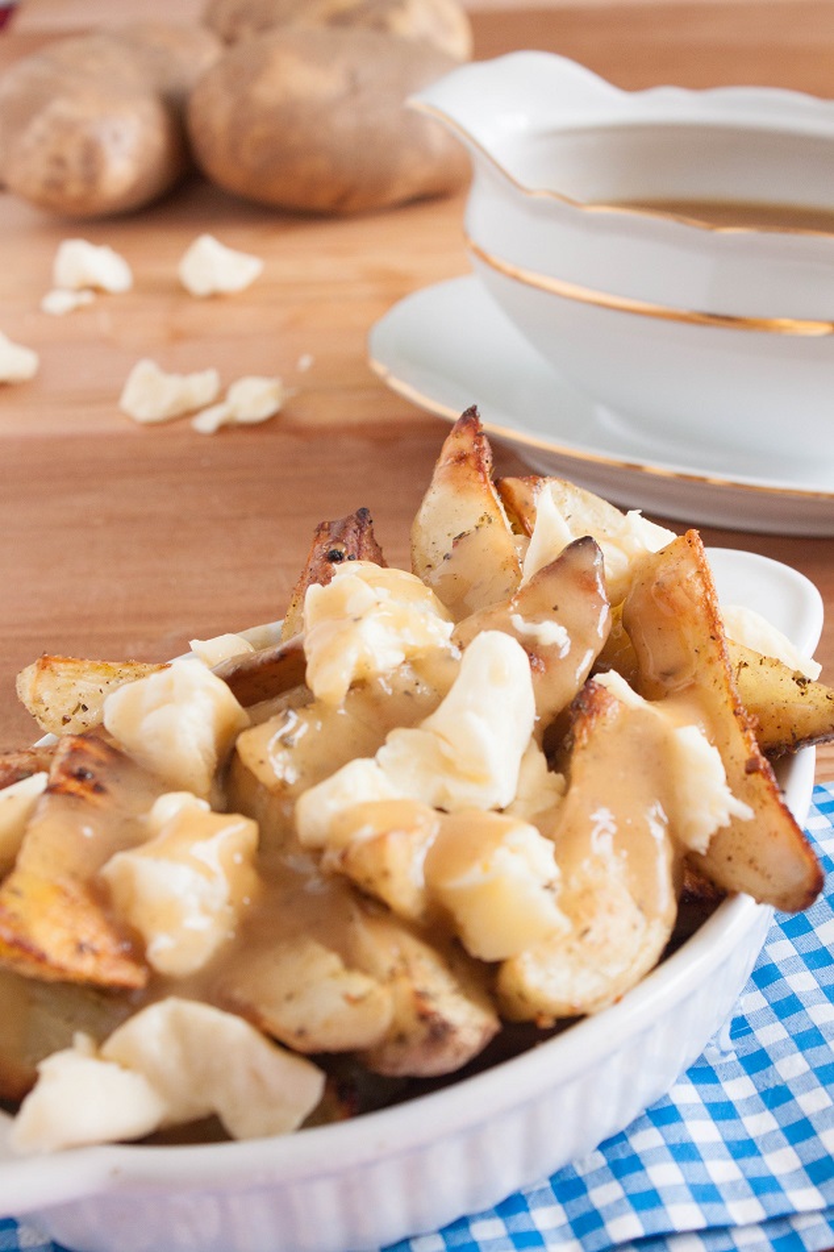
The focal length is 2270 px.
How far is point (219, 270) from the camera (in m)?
0.964
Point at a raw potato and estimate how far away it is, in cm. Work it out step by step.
Position in the image: (324, 123)
Edge pixels: (187, 112), (461, 146)
Size in the image = sqrt((461 - 187)^2 + (146 - 112)^2) = 276 px
Real size ≈ 12.4 cm
Depth = focal length * real size / size in the image = 2270 * 12.4 / 276 = 102.0 cm
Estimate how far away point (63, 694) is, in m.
0.483
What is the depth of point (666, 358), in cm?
69.0
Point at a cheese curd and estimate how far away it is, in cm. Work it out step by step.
Position in the image: (443, 747)
Edge pixels: (301, 841), (530, 686)
Size in the image = sqrt((530 - 301)^2 + (841 - 686)^2) = 277 px
Real size ≈ 5.1 cm
Depth = focal length * real size / size in the image = 2270 * 5.1 / 277 = 41.8 cm
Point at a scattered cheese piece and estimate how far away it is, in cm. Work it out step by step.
Position in the image: (216, 1068)
Edge pixels: (119, 1028), (313, 1107)
Size in the image = sqrt((313 - 119)^2 + (1107 - 1028)^2) = 209 px
Real size ≈ 3.6 cm
Depth = focal length * real size / size in the image = 2270 * 3.6 / 209 = 39.1 cm
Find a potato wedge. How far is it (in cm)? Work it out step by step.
Position in the image: (717, 702)
Edge pixels: (654, 554), (788, 910)
Size in the image = sqrt((788 - 654)^2 + (910 - 554)^2) = 380 px
Real size ≈ 7.6 cm
Depth = focal length * real size / size in the image = 2270 * 7.6 / 380 = 45.4 cm
